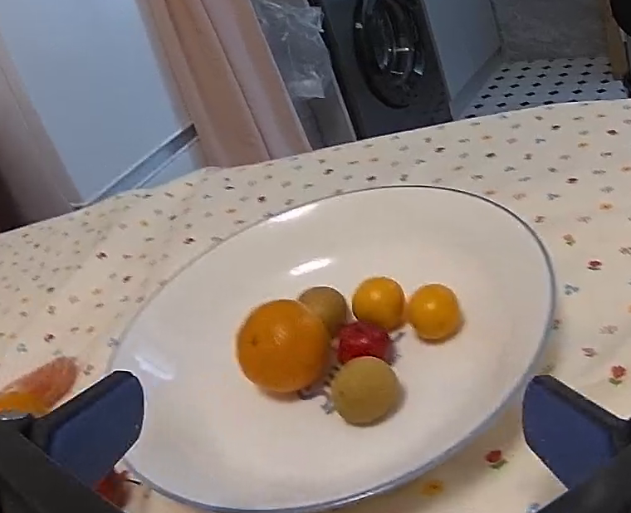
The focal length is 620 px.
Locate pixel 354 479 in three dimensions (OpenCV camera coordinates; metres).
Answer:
(0.014, 0.084, 0.224)

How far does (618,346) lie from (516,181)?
0.569ft

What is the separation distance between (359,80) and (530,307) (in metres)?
1.583

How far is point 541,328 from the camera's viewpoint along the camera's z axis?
21.4 centimetres

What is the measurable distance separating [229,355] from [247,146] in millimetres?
1072

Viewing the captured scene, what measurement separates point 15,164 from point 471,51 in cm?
184.3

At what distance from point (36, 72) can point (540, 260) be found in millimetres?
992

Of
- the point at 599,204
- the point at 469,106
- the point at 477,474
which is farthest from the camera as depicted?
the point at 469,106

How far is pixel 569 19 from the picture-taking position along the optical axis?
2338 mm

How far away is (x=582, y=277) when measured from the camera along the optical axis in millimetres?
279

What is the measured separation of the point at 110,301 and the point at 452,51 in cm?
207.7

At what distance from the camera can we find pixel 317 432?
0.836 feet

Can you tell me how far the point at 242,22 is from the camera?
1273mm

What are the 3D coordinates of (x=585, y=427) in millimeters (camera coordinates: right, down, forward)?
(47, 30, 98)

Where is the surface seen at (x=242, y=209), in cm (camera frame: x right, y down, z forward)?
(-5.6, -3.6, 47.3)

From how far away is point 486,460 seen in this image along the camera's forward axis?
217 mm

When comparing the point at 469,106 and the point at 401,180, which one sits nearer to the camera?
the point at 401,180

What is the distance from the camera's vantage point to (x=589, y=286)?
0.892 ft

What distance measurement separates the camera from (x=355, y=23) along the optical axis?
1688 millimetres

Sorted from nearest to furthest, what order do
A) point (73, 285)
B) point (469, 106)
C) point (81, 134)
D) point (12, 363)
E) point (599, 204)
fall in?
point (599, 204) → point (12, 363) → point (73, 285) → point (81, 134) → point (469, 106)

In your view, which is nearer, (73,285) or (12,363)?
(12,363)

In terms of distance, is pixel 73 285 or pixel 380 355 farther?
pixel 73 285

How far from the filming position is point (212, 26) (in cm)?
121.9
